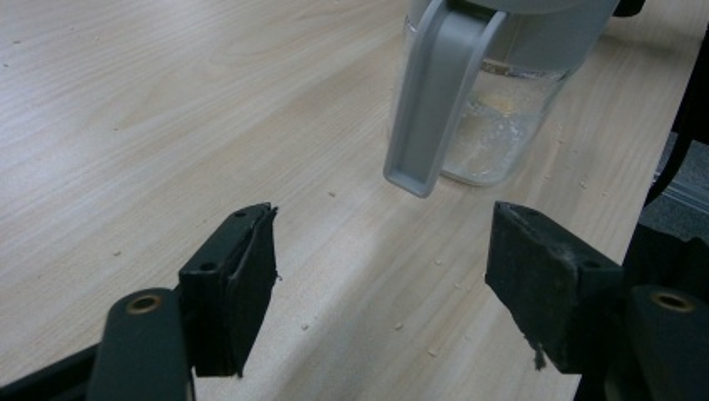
How much distance separates the camera from pixel (338,219) (mm)? Use a full sentence.
Answer: Looking through the camera, pixel (338,219) is about 170 millimetres away.
Which is further into the scene, pixel (116,211) or pixel (306,109)? Use a full sentence.
Answer: Ranking pixel (116,211) and pixel (306,109) by depth, the farther comes out as pixel (306,109).
How far away from the viewer does the jar at (492,117) sit (mm)? Use a full sentence.
Answer: Measured from the camera, the jar at (492,117) is 153 millimetres away.
How far does the camera sit from pixel (310,136) (mm)? Use a full sentence.
Answer: The camera is separated from pixel (310,136) by 203 millimetres.
Where along the depth axis is pixel (617,206), counting from the camera (mm)? Use a full sentence.
Answer: The distance between the lens and pixel (617,206) is 185 millimetres.
Pixel (387,99) is how far from the camera (mm)? Use a full sentence.
Answer: The depth of pixel (387,99) is 228 millimetres.
Depth reading at pixel (619,59) (mm)? Use a full sentence.
Answer: The camera depth at pixel (619,59) is 278 millimetres.
